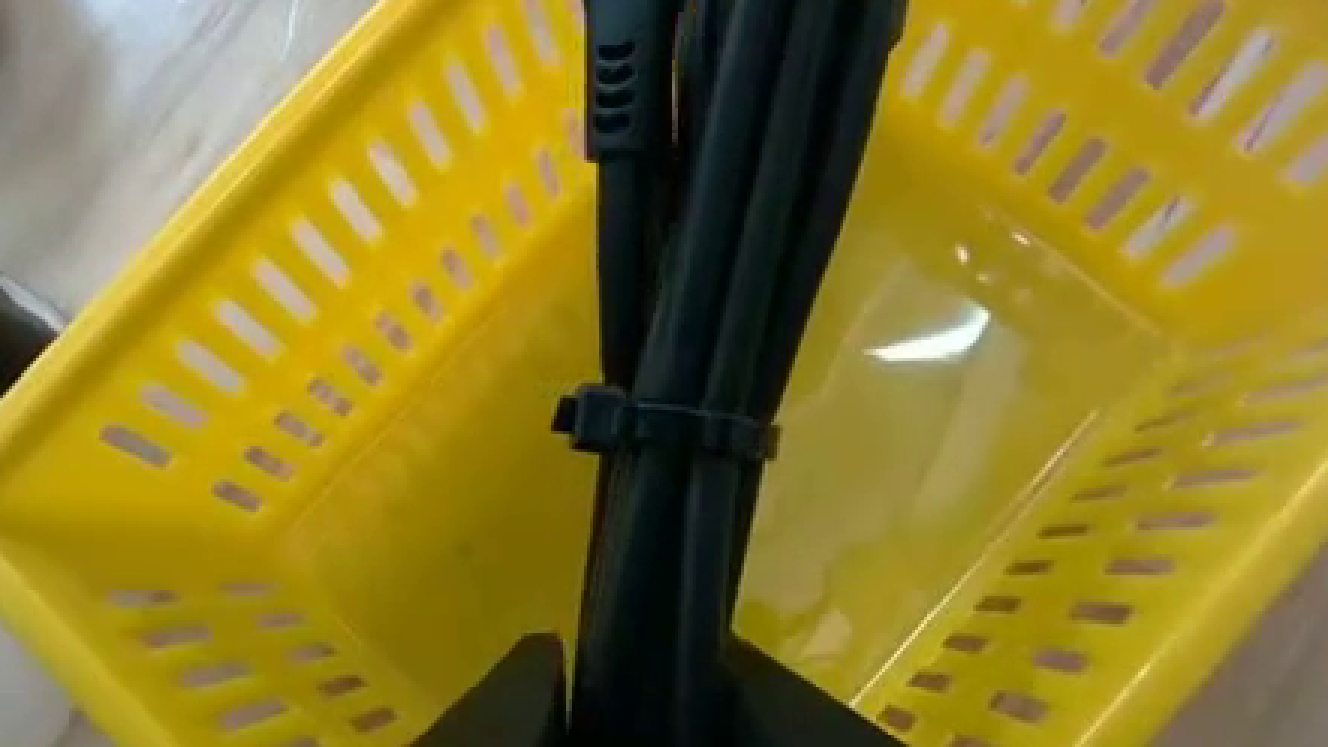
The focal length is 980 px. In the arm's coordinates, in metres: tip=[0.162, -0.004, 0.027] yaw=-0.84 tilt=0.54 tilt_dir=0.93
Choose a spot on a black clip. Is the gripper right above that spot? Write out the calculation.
Black clip: pixel (606, 420)
Spot straight below the gripper: (647, 685)
Gap right in the picture ≈ -0.002 m
Gap up in the picture ≈ 0.023 m
Picture right, in the arm's axes = (cos(yaw), sin(yaw)) = (cos(-0.84), sin(-0.84)) = (0.667, -0.745)
Picture up, in the arm's axes = (-sin(yaw), cos(yaw)) = (0.745, 0.667)
Move = gap right · picture right + gap up · picture up = -0.002 · (0.667, -0.745) + 0.023 · (0.745, 0.667) = (0.016, 0.017) m
Goal = tip + move = (0.162, -0.004) + (0.016, 0.017) = (0.178, 0.013) m
Length of the move = √(0.016² + 0.017²) = 0.023 m
Lined up (within 0.02 m)? 0.023 ≥ 0.02, so no
